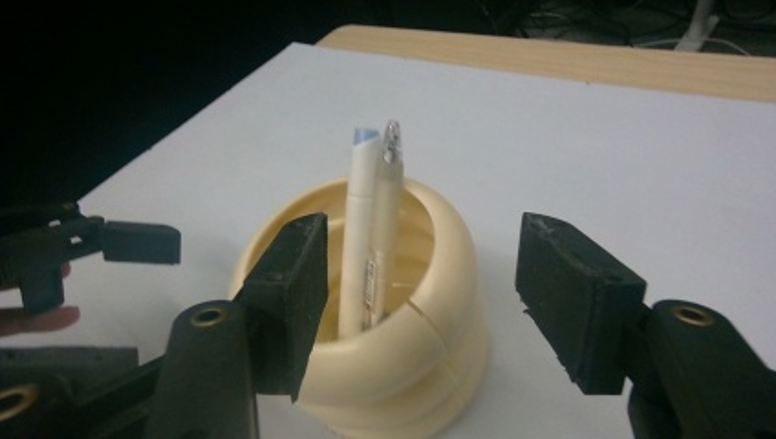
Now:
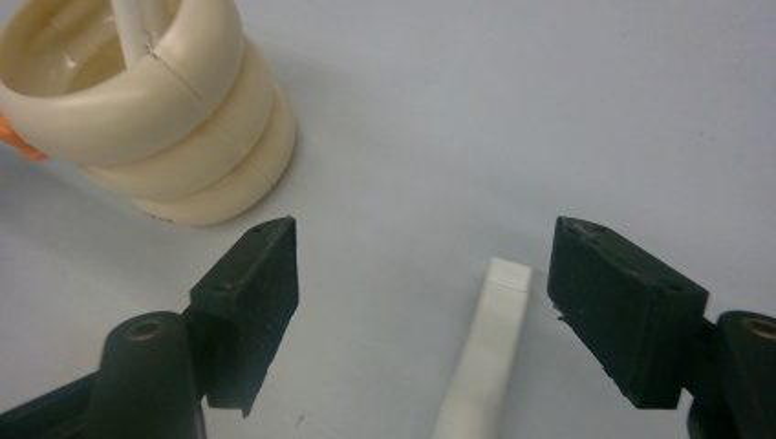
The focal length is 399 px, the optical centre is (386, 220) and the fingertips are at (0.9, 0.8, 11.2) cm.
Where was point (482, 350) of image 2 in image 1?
out of view
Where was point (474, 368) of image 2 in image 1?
out of view
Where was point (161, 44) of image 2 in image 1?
[418, 293]
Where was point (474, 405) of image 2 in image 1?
out of view
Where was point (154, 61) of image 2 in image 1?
[411, 309]
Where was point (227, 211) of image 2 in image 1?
[425, 436]
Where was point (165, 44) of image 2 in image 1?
[421, 293]
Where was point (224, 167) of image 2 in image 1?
[439, 398]
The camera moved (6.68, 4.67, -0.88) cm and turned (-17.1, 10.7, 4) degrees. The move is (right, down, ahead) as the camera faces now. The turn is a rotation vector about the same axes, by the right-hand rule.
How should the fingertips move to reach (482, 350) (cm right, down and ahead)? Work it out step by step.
Match in image 1: out of view, so can't triangulate
Depth ~ 15.7 cm
Right of the camera = (x - centre x) * depth / focal length = (482 - 386) * 15.7 / 399 = 3.8 cm
Down from the camera = (y - centre y) * depth / focal length = (350 - 220) * 15.7 / 399 = 5.1 cm
From the fingertips = (right, down, depth) - fingertips = (3.8, 5.1, 15.7) - (0.9, 0.8, 11.2) = (2.9, 4.3, 4.5) cm
Is that point where the fingertips would close? no
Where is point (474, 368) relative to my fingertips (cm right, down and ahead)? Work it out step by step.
Match in image 1: out of view, so can't triangulate
Depth ~ 15.5 cm
Right of the camera = (x - centre x) * depth / focal length = (474 - 386) * 15.5 / 399 = 3.4 cm
Down from the camera = (y - centre y) * depth / focal length = (368 - 220) * 15.5 / 399 = 5.7 cm
From the fingertips = (right, down, depth) - fingertips = (3.4, 5.7, 15.5) - (0.9, 0.8, 11.2) = (2.5, 4.9, 4.3) cm
Is that point where the fingertips would close? no
